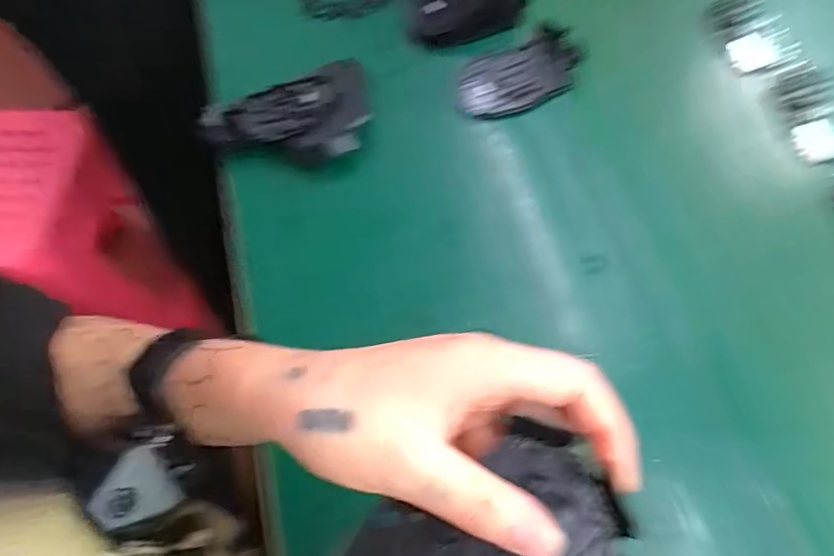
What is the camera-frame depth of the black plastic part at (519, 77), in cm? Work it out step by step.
Opposite edges: (460, 108), (580, 46)
Real size across the view: about 11.8 cm
Size in the image = sqrt((580 - 460)^2 + (108 - 46)^2) = 135 px
Focal length: about 490 px
Depth = focal length * real size / size in the image = 490 * 11.8 / 135 = 42.8 cm
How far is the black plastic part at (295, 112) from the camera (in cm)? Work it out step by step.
Opposite edges: (206, 139), (366, 80)
Real size across the view: about 14.4 cm
Size in the image = sqrt((366 - 206)^2 + (139 - 80)^2) = 171 px
Depth = focal length * real size / size in the image = 490 * 14.4 / 171 = 41.3 cm
